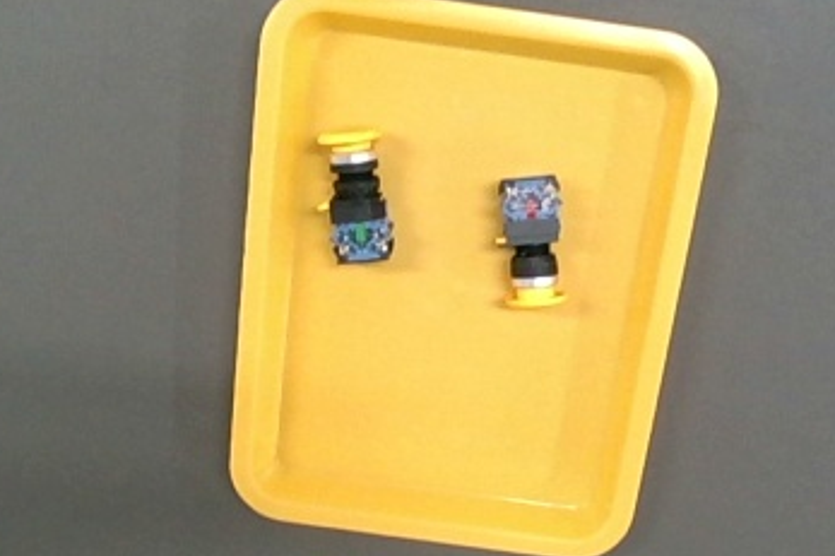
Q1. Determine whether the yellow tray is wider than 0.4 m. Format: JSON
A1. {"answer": false}

